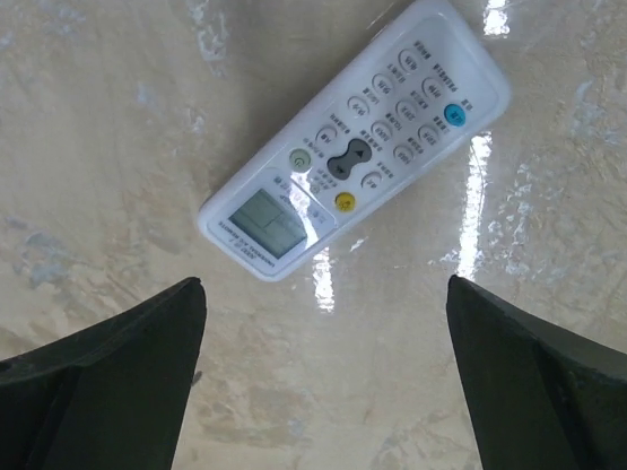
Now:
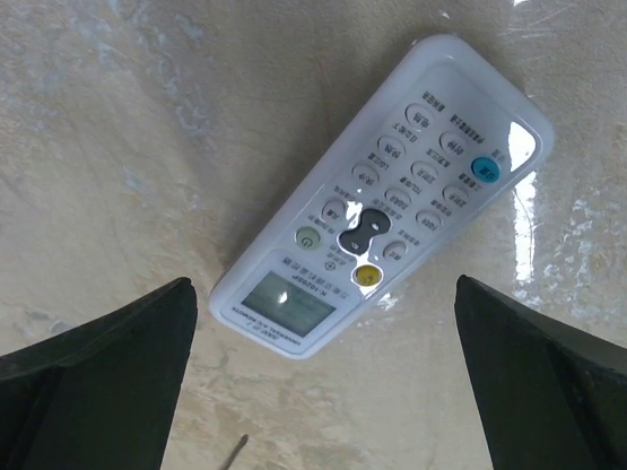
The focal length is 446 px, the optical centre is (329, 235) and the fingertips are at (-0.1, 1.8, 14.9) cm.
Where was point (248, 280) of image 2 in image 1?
[239, 195]
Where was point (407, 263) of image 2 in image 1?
[380, 193]
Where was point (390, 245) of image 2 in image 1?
[368, 174]
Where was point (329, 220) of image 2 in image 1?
[321, 144]
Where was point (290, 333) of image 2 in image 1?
[267, 254]
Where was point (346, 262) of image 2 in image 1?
[329, 187]
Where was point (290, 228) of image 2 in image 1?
[286, 149]
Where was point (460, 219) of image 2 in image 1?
[428, 158]
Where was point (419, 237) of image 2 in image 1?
[394, 170]
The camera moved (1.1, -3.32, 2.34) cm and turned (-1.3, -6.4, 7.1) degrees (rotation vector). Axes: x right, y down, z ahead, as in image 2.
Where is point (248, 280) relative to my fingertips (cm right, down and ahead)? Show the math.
Match in image 1: (239, 195)
Lens distortion: small
Corrected for the turn = (239, 195) rotated by (1.3, 6.4, -7.1) degrees = (285, 194)
Shift in y = 194 - 280 = -86 px
Pixels from centre = 194 - 235 = -41 px
Depth = (focal length * move down - pixels from centre * move ahead) / shift = (446 * (-3.32) - (-41) * 2.34) / (-86) = (-1480.72 - (-95.94)) / (-86) = -1384.78 / (-86) = 16.1 cm
Right of the camera = (x - centre x) * depth / focal length = (248 - 329) * 16.1 / 446 = -2.9 cm
Down from the camera = (y - centre y) * depth / focal length = (280 - 235) * 16.1 / 446 = 1.6 cm
From the fingertips = (right, down, depth) - fingertips = (-2.9, 1.6, 16.1) - (-0.1, 1.8, 14.9) = (-2.8, -0.2, 1.2) cm
Between the fingers? maybe
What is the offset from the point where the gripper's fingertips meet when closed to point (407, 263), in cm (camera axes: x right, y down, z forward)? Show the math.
Match in image 1: (380, 193)
Lens distortion: small
Corrected for the turn = (380, 193) rotated by (1.3, 6.4, -7.1) degrees = (425, 173)
Shift in y = 173 - 263 = -90 px
Pixels from centre = 173 - 235 = -62 px
Depth = (focal length * move down - pixels from centre * move ahead) / shift = (446 * (-3.32) - (-62) * 2.34) / (-90) = (-1480.72 - (-145.08)) / (-90) = -1335.64 / (-90) = 14.8 cm
Right of the camera = (x - centre x) * depth / focal length = (407 - 329) * 14.8 / 446 = 2.6 cm
Down from the camera = (y - centre y) * depth / focal length = (263 - 235) * 14.8 / 446 = 0.9 cm
From the fingertips = (right, down, depth) - fingertips = (2.6, 0.9, 14.8) - (-0.1, 1.8, 14.9) = (2.7, -0.9, -0.1) cm
Between the fingers? maybe
